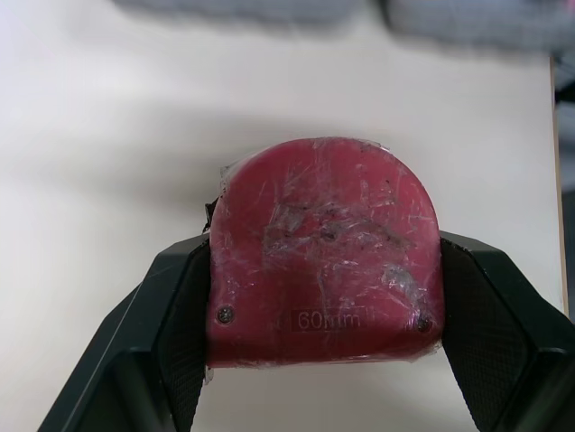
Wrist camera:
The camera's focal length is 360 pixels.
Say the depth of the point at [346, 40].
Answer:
14.9 centimetres or so.
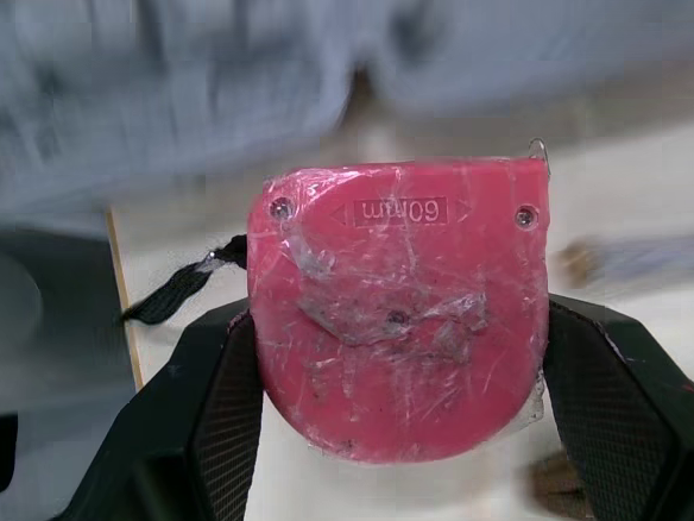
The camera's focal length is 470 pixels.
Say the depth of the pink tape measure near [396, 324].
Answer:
8.4 centimetres or so.
